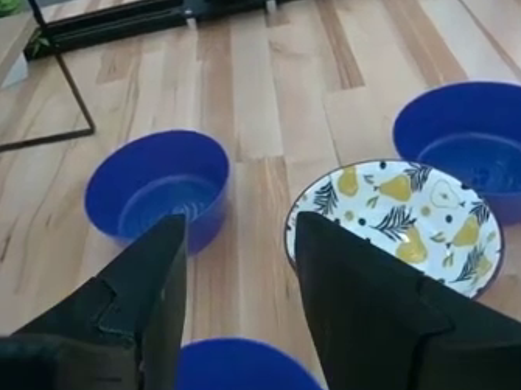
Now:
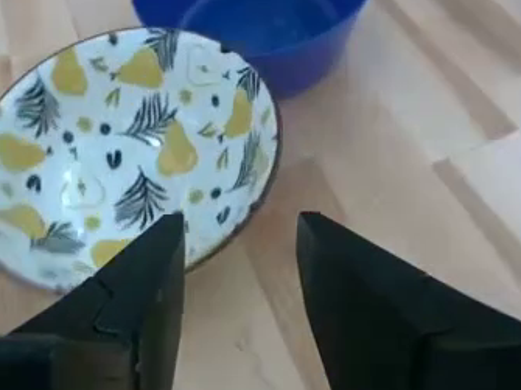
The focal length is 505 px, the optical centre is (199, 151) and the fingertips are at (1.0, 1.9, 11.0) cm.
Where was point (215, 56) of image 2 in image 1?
[456, 190]
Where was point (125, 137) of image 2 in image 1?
[374, 230]
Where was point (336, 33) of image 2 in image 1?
out of view
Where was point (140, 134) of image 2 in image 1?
[386, 230]
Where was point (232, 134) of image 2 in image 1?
[459, 244]
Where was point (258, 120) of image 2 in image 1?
[484, 238]
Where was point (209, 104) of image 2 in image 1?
[443, 220]
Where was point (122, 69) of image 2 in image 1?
[383, 184]
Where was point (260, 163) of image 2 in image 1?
[483, 267]
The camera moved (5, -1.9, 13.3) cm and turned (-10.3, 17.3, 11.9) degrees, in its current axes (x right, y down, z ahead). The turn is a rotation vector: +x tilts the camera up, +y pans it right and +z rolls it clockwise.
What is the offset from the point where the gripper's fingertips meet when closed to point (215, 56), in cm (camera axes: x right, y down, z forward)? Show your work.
Match in image 1: (456, 190)
Lens distortion: small
Corrected for the turn = (456, 190) rotated by (10.3, -17.3, -11.9) degrees = (280, 65)
Parallax in x = 280 - 215 = 65 px
Pixels from centre = 280 - 199 = 81 px
Depth = (focal length × move right - pixels from centre × move ahead) / parallax = (505 × 5 - 81 × 13.3) / 65 = (2525 - 1077.3) / 65 = 1447.7 / 65 = 22.3 cm
Right of the camera = (x - centre x) × depth / focal length = (215 - 199) × 22.3 / 505 = 0.7 cm
Down from the camera = (y - centre y) × depth / focal length = (56 - 151) × 22.3 / 505 = -4.2 cm
From the fingertips = (right, down, depth) - fingertips = (0.7, -4.2, 22.3) - (1.0, 1.9, 11.0) = (-0.3, -6.1, 11.3) cm
Between the fingers? no
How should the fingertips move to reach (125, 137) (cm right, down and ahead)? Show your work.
Match in image 1: (374, 230)
Lens distortion: small
Corrected for the turn = (374, 230) rotated by (10.3, -17.3, -11.9) degrees = (217, 117)
Parallax in x = 217 - 125 = 92 px
Pixels from centre = 217 - 199 = 18 px
Depth = (focal length × move right - pixels from centre × move ahead) / parallax = (505 × 5 - 18 × 13.3) / 92 = (2525 - 239.4) / 92 = 2285.6 / 92 = 24.8 cm
Right of the camera = (x - centre x) × depth / focal length = (125 - 199) × 24.8 / 505 = -3.6 cm
Down from the camera = (y - centre y) × depth / focal length = (137 - 151) × 24.8 / 505 = -0.7 cm
From the fingertips = (right, down, depth) - fingertips = (-3.6, -0.7, 24.8) - (1.0, 1.9, 11.0) = (-4.6, -2.6, 13.8) cm
Between the fingers? no
